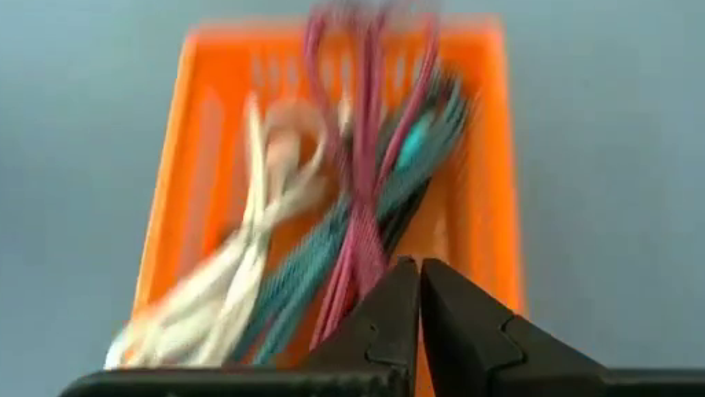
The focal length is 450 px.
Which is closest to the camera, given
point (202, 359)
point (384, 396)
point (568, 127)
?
point (384, 396)

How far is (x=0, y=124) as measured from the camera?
241 millimetres

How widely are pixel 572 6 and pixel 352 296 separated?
0.199 metres

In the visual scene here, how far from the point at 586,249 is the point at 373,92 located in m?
0.118

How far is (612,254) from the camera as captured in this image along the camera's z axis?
0.623ft

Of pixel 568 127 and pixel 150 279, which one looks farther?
pixel 568 127

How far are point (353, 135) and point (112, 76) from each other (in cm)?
15.6

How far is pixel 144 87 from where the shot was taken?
0.240m

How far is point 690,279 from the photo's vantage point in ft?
0.602

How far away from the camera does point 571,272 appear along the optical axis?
189mm

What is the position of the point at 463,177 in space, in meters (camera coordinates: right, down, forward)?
(0.048, -0.009, 0.188)

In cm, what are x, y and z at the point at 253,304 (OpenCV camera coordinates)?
(-3.3, 3.5, 15.0)

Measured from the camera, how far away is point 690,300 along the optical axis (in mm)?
181

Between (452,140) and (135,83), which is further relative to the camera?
(135,83)

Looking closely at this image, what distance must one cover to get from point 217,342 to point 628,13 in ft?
0.831

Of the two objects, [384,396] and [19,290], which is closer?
[384,396]

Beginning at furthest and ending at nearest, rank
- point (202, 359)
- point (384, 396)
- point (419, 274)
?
point (202, 359) > point (419, 274) > point (384, 396)

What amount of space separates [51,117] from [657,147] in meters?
0.305

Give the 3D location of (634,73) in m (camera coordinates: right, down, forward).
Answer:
(0.143, -0.064, 0.216)

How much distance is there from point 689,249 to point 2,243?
31.8cm

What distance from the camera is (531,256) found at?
193 millimetres

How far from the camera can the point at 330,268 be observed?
157 millimetres

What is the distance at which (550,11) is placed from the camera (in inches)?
9.11
